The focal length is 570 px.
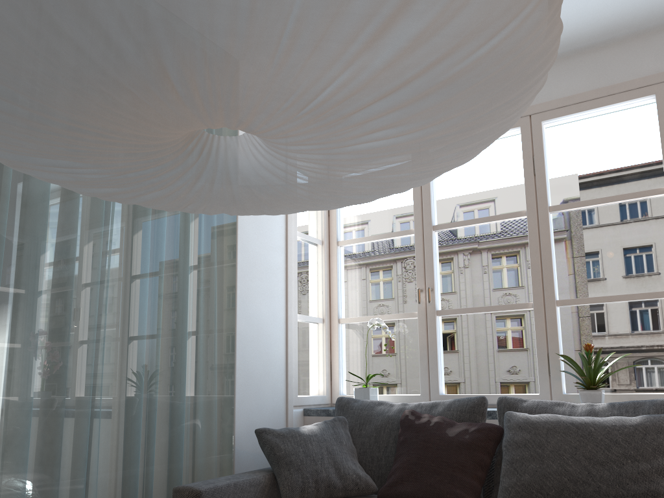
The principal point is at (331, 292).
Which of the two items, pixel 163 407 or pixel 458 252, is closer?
pixel 163 407

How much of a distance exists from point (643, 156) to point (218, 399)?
2680cm

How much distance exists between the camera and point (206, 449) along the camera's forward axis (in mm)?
2770

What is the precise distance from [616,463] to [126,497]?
1927mm

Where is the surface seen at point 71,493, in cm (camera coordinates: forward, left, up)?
(215, 98, -76)

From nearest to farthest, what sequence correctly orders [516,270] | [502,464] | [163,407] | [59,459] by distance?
[59,459] < [502,464] < [163,407] < [516,270]

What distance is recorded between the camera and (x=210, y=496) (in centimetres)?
226

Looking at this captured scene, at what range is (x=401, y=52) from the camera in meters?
0.94

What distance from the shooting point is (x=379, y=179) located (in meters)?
1.46

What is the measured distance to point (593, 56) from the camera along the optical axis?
318cm

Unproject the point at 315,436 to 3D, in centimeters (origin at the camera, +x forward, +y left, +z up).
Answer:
(272, 8, -68)

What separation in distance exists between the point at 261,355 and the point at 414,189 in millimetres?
1438

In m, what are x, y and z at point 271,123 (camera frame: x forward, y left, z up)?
(1.12, 0.12, 0.33)

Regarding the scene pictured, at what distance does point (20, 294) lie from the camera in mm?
2060

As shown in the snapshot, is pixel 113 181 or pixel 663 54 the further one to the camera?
pixel 663 54

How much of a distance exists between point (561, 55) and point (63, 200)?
275 cm

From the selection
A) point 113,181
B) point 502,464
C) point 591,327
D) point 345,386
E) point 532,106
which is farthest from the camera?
point 591,327

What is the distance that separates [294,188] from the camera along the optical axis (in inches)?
58.8

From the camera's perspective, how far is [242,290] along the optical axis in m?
3.11

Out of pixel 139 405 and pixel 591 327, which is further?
pixel 591 327

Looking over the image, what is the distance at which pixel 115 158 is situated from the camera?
1274 mm

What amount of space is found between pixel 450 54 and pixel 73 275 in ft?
5.87

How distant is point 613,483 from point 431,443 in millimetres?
736
